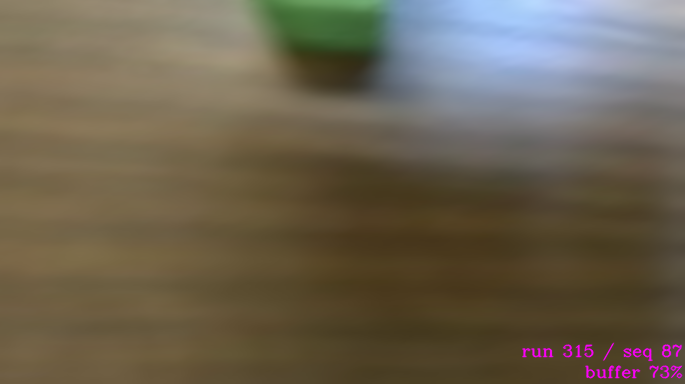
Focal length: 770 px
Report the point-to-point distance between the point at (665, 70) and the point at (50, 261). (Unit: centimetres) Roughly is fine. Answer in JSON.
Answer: {"value_cm": 14}
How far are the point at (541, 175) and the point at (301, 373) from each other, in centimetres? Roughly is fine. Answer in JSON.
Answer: {"value_cm": 7}
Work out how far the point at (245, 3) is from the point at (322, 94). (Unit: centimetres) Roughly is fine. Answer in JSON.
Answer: {"value_cm": 3}
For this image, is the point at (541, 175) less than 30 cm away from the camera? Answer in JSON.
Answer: {"value": true}
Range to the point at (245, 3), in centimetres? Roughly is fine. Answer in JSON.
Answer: {"value_cm": 18}
